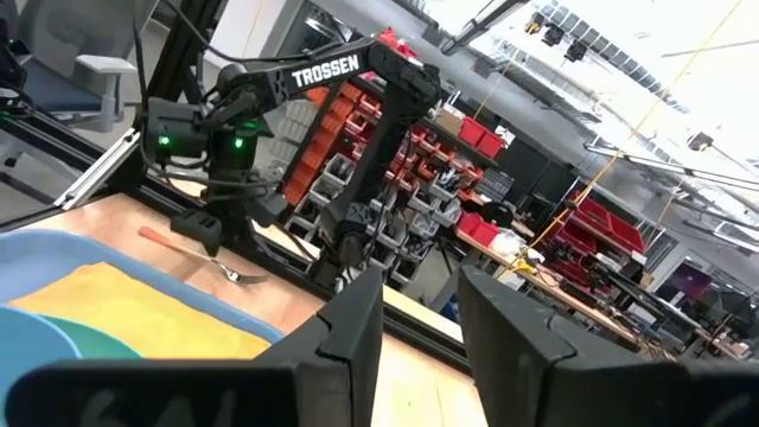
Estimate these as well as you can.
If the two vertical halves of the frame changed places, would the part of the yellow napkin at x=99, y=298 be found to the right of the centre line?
yes
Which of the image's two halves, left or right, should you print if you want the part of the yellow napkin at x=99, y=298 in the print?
left
